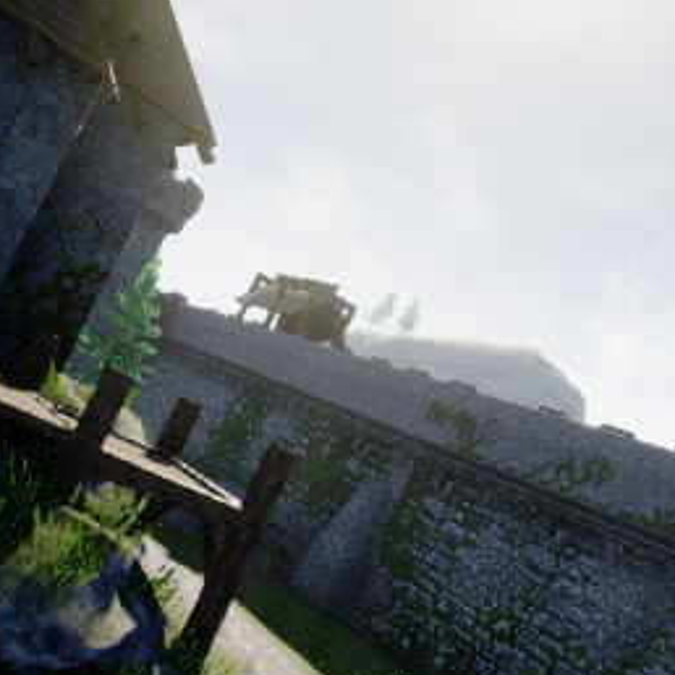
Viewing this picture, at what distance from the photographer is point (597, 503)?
29437mm

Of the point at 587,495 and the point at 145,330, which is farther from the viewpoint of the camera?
the point at 145,330

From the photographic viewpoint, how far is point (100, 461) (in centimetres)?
1076

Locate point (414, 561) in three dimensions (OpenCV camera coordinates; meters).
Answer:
(2.54, 8.41, 34.01)

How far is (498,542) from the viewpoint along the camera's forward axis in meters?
31.9

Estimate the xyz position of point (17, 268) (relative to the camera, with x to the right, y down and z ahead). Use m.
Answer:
(-6.16, -1.34, 15.06)

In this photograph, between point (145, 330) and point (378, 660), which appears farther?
point (145, 330)

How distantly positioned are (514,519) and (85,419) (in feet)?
77.7

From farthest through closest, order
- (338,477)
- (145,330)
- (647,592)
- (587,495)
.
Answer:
(145,330), (338,477), (587,495), (647,592)

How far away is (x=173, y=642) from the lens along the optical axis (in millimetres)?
11566

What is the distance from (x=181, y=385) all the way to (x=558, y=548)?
27.2 meters

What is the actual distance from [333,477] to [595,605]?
43.2 ft

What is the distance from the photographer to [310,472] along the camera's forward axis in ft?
132

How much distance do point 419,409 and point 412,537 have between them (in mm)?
5165

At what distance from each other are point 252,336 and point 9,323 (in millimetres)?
32003

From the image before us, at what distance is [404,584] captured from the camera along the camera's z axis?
111ft

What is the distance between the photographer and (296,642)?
86.4 ft

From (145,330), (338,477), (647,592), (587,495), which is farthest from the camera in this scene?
(145,330)

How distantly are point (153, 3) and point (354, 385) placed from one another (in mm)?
25030

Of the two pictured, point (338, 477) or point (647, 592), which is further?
point (338, 477)

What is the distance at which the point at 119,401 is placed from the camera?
10.7m

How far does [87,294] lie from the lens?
16.0 meters

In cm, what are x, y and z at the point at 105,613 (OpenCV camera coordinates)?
(-257, 297, 901)
